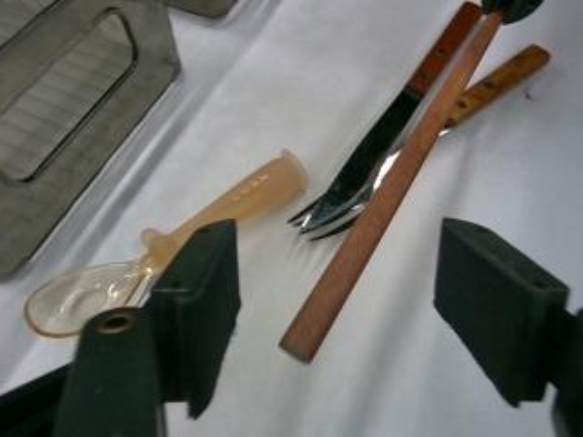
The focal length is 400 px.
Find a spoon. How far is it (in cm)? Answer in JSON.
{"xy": [92, 290], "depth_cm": 17.2}
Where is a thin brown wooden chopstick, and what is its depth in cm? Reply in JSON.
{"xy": [305, 335], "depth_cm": 8.0}
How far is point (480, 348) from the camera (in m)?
0.08
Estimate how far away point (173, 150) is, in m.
0.21
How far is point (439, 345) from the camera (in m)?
0.17
